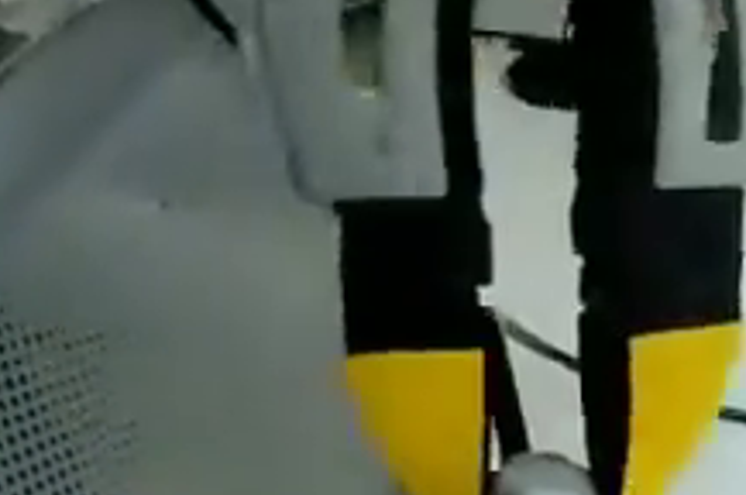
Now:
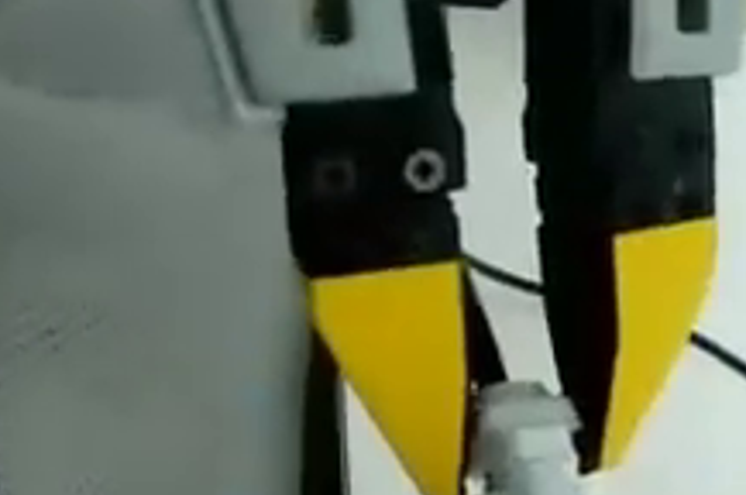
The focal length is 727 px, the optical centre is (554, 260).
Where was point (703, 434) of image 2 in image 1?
out of view
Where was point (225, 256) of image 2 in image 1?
[337, 366]
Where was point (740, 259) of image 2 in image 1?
out of view
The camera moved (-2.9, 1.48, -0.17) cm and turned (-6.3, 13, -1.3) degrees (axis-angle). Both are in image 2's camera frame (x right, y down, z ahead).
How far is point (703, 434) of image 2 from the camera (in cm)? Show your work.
In image 1: out of view, so can't triangulate
Estimated depth ≈ 36.9 cm
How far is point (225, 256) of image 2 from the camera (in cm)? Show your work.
In image 1: (337, 366)
Lens distortion: too large to triangulate
Estimated depth ≈ 32.3 cm
